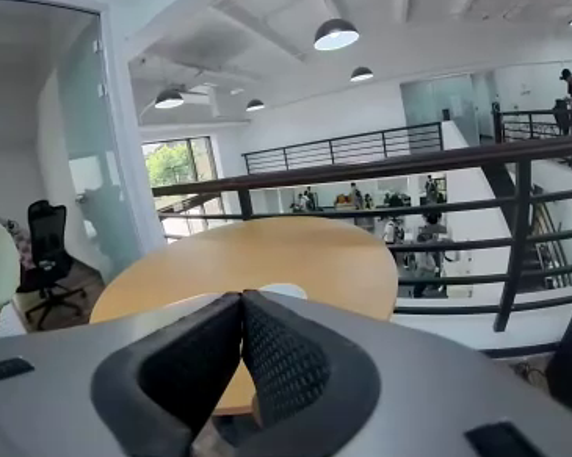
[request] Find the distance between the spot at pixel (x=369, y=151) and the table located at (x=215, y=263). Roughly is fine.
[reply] I get 6.8 m.
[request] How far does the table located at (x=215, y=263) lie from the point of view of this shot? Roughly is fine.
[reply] Depth: 0.9 m.
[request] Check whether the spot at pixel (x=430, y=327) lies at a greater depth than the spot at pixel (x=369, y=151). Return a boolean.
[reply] false
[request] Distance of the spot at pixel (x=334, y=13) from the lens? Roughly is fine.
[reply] It's roughly 3.5 m from the lens.
